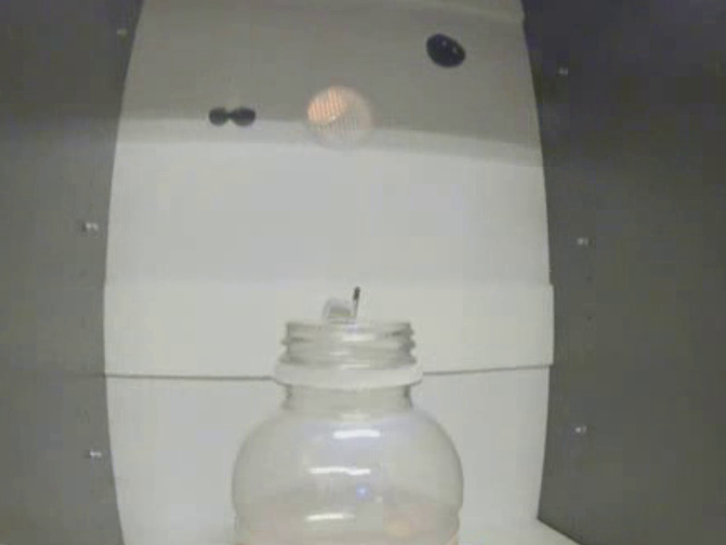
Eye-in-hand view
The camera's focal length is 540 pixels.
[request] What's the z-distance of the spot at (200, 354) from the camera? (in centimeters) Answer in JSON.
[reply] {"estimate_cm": 39.3}
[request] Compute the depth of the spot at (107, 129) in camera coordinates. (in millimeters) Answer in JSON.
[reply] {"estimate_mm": 358}
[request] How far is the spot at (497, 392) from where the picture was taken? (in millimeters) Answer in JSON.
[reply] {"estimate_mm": 456}
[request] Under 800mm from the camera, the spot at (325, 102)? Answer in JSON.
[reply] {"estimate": true}
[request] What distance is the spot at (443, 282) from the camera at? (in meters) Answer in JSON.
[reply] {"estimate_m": 0.451}
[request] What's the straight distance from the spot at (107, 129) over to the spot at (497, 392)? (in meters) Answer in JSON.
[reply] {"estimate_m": 0.409}
